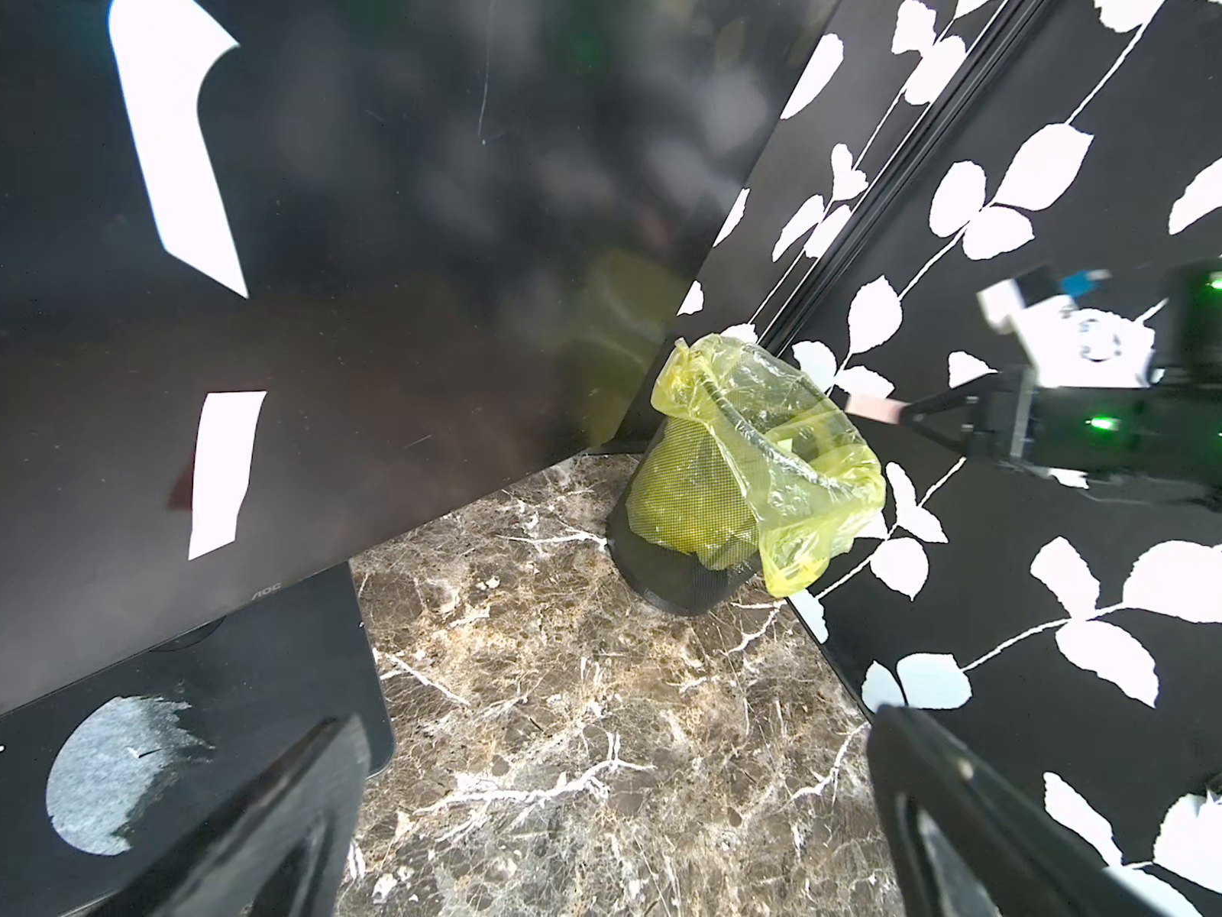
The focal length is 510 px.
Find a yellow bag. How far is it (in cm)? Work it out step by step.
Position in the image: (758, 472)
Edge pixels: (664, 426), (870, 519)
Apparent span = sqrt((870 - 664)^2 + (519 - 426)^2) = 226 px
Real span: about 23.3 cm
Depth = focal length * real span / apparent span = 510 * 23.3 / 226 = 52.6 cm
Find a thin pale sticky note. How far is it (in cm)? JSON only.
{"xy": [229, 412], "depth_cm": 19.7}
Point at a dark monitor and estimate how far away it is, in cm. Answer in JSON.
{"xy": [382, 212], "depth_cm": 18.8}
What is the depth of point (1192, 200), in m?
0.516
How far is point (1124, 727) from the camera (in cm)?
56.4
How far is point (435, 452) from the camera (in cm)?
30.7
